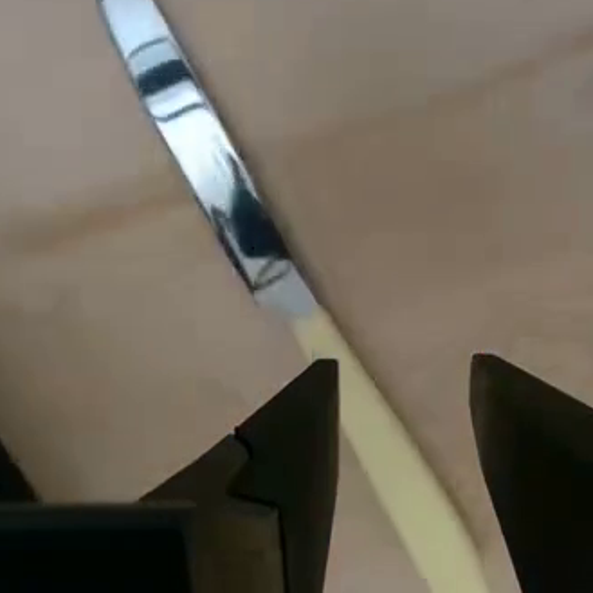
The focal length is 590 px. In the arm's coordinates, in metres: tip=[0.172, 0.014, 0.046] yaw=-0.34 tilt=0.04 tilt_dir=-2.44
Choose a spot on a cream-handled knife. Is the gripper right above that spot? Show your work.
Cream-handled knife: pixel (173, 100)
Spot straight below the gripper: (385, 253)
Gap right in the picture ≈ -0.058 m
Gap up in the picture ≈ 0.043 m
Picture right, in the arm's axes = (cos(yaw), sin(yaw)) = (cos(-0.34), sin(-0.34)) = (0.943, -0.333)
Picture up, in the arm's axes = (-sin(yaw), cos(yaw)) = (0.333, 0.943)
Move = gap right × picture right + gap up × picture up = -0.058 × (0.943, -0.333) + 0.043 × (0.333, 0.943) = (-0.040, 0.060) m
Target = tip + move = (0.172, 0.014) + (-0.040, 0.060) = (0.132, 0.074) m
Distance to move = √((-0.040)² + 0.060²) = 0.072 m
Lined up (within 0.02 m)? 0.072 ≥ 0.02, so no
